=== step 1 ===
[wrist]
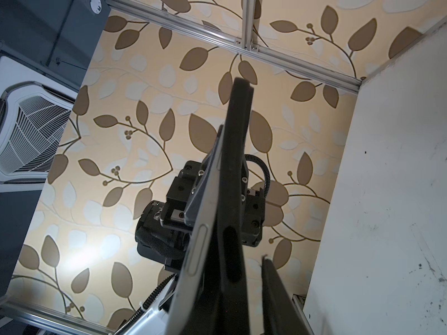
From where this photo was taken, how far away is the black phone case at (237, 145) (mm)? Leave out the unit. 93
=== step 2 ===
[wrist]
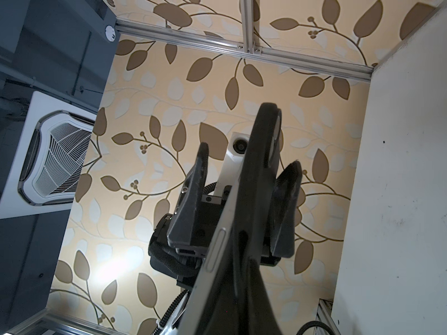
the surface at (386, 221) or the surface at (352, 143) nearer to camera surface at (386, 221)
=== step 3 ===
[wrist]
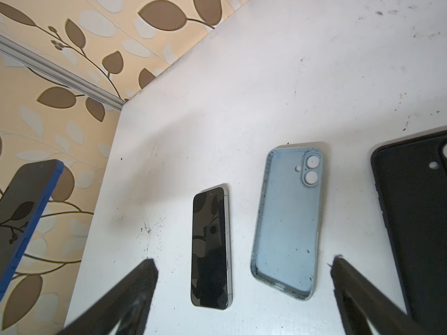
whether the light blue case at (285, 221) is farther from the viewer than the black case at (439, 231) Yes.
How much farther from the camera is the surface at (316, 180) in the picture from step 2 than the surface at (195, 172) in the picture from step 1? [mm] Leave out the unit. 411
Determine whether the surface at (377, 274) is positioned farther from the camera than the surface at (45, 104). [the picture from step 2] No.
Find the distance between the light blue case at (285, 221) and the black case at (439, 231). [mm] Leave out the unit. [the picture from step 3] 128
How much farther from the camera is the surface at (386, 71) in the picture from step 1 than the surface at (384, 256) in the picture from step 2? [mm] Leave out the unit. 112
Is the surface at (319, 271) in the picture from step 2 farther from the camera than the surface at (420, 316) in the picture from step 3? Yes.
